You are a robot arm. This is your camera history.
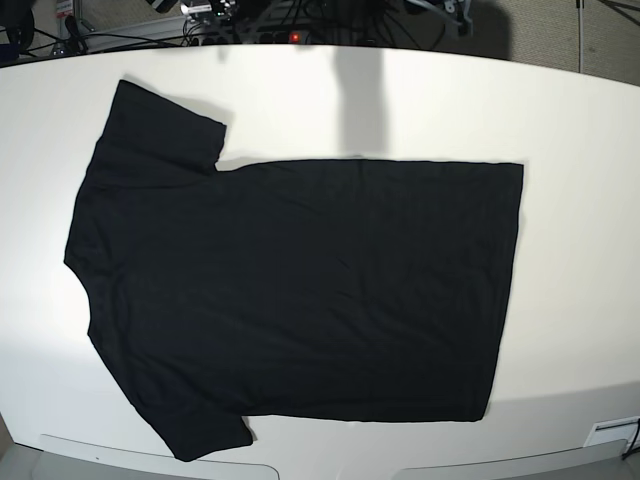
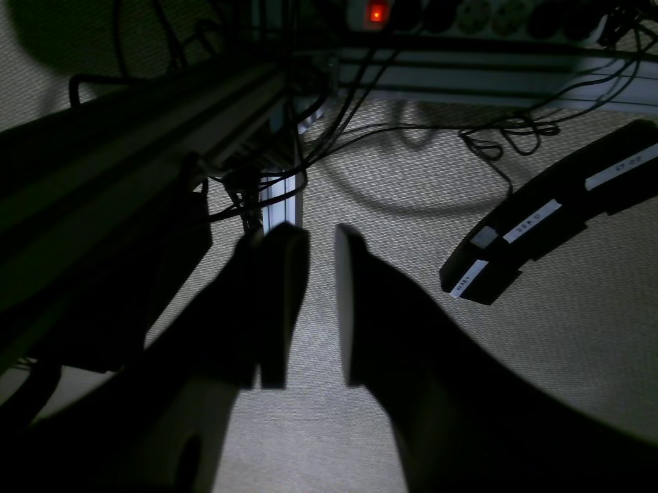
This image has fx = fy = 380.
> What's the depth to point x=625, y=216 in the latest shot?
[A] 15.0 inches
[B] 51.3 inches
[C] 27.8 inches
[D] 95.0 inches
[C]
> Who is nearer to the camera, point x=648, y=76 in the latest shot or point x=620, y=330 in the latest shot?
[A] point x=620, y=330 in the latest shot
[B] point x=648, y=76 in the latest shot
[B]
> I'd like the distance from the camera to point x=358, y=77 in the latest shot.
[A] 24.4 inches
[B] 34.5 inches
[A]
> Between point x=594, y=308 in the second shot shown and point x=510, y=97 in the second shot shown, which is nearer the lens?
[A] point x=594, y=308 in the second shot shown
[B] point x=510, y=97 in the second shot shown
[B]
